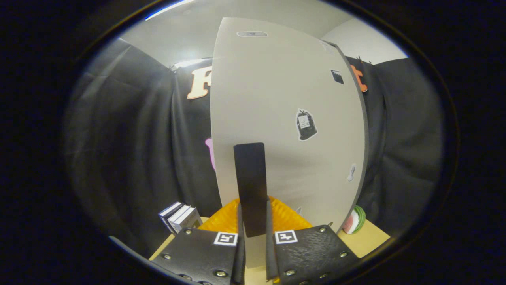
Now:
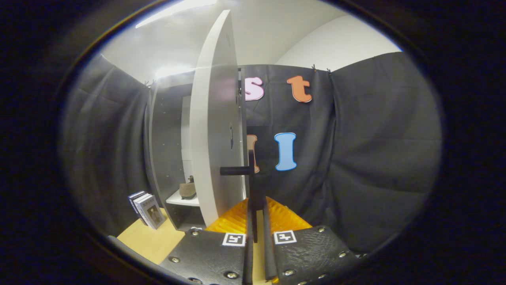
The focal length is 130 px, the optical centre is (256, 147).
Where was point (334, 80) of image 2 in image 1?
[378, 73]
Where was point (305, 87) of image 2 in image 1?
[359, 77]
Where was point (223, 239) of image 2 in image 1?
on the gripper
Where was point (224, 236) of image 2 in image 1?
on the gripper
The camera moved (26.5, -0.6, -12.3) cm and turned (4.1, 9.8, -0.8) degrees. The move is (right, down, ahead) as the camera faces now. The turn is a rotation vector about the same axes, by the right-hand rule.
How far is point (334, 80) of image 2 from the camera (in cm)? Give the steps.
In image 1: (378, 73)
Lens distortion: too large to triangulate
Depth by eye: about 79.1 cm
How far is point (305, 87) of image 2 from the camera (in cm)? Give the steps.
In image 1: (359, 77)
Lens distortion: too large to triangulate
Depth by eye: about 81.7 cm
